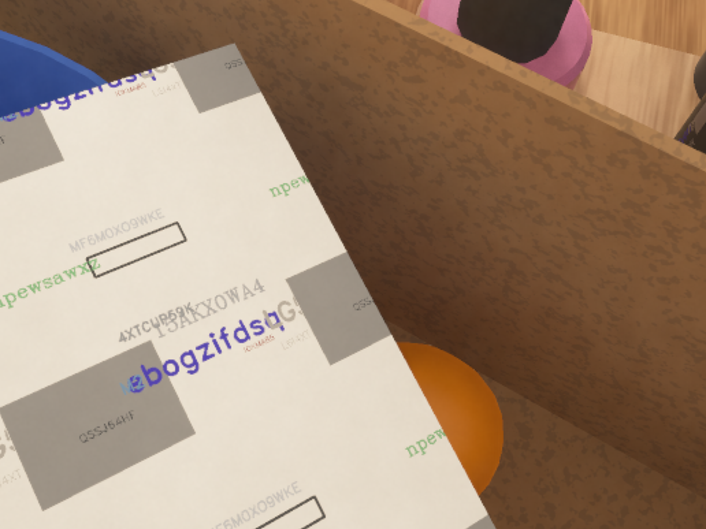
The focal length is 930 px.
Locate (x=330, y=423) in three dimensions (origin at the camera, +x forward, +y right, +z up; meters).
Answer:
(0.248, -0.006, -0.042)

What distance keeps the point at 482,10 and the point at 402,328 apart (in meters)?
0.16

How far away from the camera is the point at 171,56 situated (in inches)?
13.98

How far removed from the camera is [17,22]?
1.321 ft

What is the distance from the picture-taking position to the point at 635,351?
357 millimetres

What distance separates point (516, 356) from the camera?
0.42 metres

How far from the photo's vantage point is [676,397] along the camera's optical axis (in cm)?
37.0

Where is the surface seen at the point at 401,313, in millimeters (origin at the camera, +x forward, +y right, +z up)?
(446, 23, -23)

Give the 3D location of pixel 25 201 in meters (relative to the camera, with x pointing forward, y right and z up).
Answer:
(0.240, -0.085, 0.016)

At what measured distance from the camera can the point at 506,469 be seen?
437 millimetres

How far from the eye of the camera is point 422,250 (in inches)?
14.97

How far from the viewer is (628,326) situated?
0.34 meters

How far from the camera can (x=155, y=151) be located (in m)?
0.26
